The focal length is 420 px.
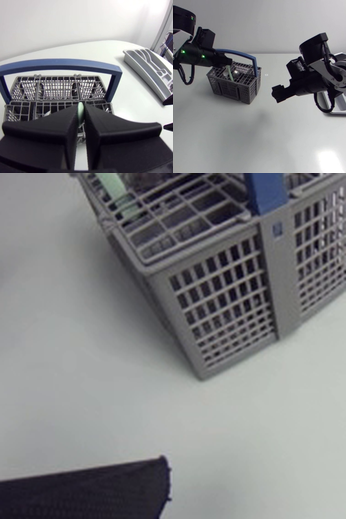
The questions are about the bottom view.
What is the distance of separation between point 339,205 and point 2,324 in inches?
13.52

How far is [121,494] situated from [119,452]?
213 mm

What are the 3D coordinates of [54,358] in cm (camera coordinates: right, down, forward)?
(-10.7, 1.0, 36.1)

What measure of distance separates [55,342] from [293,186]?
246 millimetres

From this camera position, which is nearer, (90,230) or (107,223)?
(107,223)

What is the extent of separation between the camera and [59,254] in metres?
0.45

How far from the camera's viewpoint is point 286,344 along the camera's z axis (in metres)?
0.29

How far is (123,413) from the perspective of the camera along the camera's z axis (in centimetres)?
30.4

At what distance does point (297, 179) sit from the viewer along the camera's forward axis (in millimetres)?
219

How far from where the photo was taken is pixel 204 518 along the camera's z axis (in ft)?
0.79

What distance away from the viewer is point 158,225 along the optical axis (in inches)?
8.73

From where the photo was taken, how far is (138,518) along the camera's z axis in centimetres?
8.6

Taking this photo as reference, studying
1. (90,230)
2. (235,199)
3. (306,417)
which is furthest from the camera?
(90,230)

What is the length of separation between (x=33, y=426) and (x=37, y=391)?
3.2 centimetres

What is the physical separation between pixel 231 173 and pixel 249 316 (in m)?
0.09

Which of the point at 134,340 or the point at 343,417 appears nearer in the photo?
the point at 343,417

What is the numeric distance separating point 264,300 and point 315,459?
10.5 centimetres

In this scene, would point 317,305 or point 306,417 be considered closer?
point 306,417

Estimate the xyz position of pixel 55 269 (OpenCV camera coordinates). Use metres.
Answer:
(-0.131, -0.081, 0.438)

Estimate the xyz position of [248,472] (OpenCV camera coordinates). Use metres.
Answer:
(0.045, 0.079, 0.249)

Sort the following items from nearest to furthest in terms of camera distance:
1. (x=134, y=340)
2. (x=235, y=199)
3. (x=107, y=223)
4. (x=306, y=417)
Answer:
(x=235, y=199) < (x=107, y=223) < (x=306, y=417) < (x=134, y=340)

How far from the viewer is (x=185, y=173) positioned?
244 mm

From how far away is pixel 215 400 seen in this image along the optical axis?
0.935 feet
